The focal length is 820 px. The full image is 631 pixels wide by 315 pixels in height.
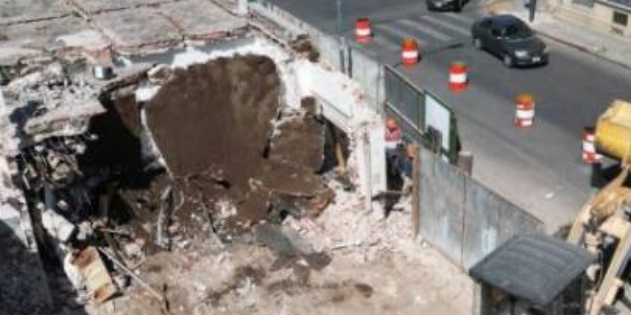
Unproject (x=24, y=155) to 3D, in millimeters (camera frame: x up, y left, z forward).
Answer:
(47, 5042, 15134)

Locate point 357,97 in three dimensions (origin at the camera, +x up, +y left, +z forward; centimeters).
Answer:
(121, -86, 1666)

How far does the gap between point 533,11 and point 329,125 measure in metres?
16.2

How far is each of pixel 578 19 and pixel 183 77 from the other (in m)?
18.8

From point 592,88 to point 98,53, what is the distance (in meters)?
14.8

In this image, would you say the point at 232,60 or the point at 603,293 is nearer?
the point at 603,293

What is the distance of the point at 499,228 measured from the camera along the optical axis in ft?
47.0

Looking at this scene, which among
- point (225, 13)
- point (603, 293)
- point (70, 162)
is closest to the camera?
point (603, 293)

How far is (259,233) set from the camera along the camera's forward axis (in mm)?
16951

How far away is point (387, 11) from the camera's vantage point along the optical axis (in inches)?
1317

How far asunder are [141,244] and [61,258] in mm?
1571

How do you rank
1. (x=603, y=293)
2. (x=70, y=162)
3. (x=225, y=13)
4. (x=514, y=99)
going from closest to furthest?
(x=603, y=293), (x=70, y=162), (x=225, y=13), (x=514, y=99)

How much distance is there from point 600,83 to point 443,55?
5.54 metres

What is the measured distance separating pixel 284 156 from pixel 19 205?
5527mm

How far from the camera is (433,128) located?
19.2 metres

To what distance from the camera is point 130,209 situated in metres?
17.1

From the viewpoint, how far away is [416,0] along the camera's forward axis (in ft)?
115

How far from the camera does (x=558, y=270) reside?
9726mm

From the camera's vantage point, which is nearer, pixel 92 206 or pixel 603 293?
pixel 603 293

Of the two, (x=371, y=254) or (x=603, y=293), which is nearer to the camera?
(x=603, y=293)

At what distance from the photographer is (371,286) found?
15349 millimetres

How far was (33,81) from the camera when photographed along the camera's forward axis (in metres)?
17.0

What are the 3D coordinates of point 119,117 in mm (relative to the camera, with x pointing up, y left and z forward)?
(812, 3942, 17331)
